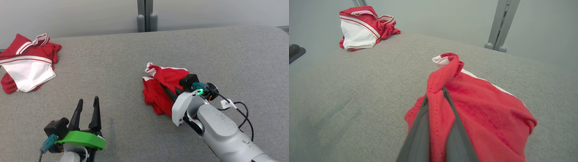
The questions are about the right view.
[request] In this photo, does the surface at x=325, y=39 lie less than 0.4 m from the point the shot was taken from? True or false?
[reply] false
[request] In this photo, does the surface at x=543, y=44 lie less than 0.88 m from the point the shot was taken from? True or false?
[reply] true
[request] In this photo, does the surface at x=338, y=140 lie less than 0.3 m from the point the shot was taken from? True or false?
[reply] true
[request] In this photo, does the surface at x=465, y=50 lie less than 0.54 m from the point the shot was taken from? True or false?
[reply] true
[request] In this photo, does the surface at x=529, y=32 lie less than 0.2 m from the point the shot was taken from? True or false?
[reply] false
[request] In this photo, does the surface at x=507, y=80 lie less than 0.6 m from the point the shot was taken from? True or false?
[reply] true
